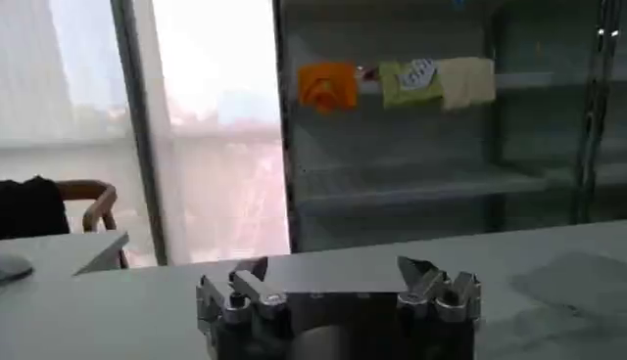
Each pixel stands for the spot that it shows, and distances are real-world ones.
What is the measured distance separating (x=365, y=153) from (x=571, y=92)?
2.443ft

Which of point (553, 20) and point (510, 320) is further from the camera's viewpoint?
point (553, 20)

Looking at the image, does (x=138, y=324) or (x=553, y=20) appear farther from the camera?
(x=553, y=20)

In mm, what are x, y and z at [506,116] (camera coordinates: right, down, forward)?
(808, -282, 1348)

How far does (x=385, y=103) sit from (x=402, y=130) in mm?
452

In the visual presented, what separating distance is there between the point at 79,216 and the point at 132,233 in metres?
0.254

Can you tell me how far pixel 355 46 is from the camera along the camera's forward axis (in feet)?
4.496

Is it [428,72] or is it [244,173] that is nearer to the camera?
[428,72]

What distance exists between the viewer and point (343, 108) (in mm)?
1006

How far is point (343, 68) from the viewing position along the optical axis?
39.38 inches

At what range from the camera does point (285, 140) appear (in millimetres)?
928

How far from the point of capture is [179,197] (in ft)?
5.420

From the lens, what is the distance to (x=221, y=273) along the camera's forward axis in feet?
1.580

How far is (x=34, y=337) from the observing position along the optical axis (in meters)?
0.369

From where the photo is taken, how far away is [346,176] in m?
1.315

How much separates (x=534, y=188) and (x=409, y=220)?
0.516 m

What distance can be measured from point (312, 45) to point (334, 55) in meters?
0.103

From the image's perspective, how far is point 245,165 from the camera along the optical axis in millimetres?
1625

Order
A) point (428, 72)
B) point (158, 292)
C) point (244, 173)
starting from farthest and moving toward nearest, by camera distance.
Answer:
point (244, 173) → point (428, 72) → point (158, 292)

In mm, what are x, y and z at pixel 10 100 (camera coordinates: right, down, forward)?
(-1427, -393, 1509)

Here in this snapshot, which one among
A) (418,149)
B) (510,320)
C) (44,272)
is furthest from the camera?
(418,149)

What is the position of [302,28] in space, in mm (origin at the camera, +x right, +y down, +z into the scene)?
(-51, -642, 1331)

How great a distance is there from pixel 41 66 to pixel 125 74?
1.257ft
